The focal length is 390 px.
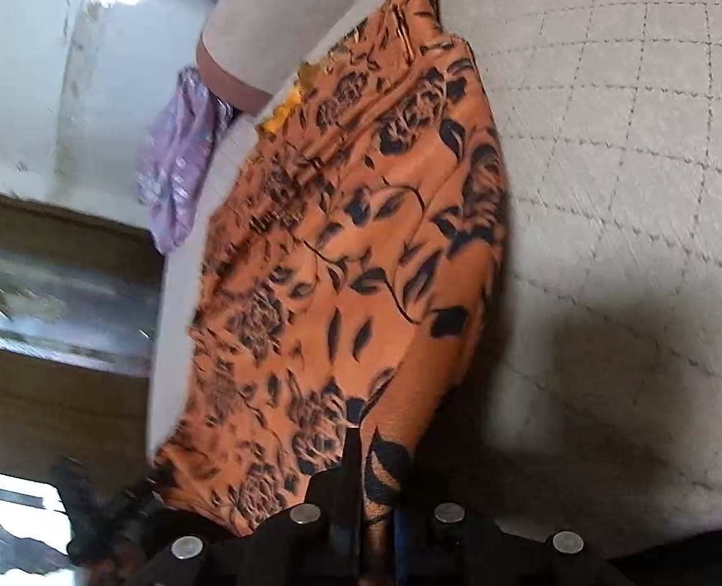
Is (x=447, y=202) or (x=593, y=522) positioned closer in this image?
(x=593, y=522)

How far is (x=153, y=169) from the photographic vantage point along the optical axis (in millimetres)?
892

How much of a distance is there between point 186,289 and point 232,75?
43.9 centimetres

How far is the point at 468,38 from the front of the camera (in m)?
0.221

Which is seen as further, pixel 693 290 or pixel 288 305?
pixel 288 305

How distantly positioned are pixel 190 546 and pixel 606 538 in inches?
4.79

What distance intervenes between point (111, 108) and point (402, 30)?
1144 mm

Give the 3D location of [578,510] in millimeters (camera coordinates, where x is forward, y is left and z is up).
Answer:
(98, -73, -71)

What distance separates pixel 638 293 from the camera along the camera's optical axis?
0.350 feet

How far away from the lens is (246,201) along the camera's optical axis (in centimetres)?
45.1

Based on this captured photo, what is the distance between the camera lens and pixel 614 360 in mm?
108

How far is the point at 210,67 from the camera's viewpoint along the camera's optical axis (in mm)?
653

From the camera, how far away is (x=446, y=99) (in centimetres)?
19.9

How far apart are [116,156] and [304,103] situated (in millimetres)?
1140

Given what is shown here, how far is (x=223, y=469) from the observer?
0.315 m

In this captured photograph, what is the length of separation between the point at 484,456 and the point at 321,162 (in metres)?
0.266

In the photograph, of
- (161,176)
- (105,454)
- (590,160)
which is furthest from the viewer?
(105,454)

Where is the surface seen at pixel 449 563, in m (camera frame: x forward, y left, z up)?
(0.063, -0.018, -0.055)

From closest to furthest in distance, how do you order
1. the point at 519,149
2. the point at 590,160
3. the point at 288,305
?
the point at 590,160 < the point at 519,149 < the point at 288,305

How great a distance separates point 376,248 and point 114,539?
0.408 metres

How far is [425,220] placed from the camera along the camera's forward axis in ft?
0.592

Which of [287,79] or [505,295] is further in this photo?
[287,79]

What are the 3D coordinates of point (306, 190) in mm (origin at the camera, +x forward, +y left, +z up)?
(326, 47, 90)
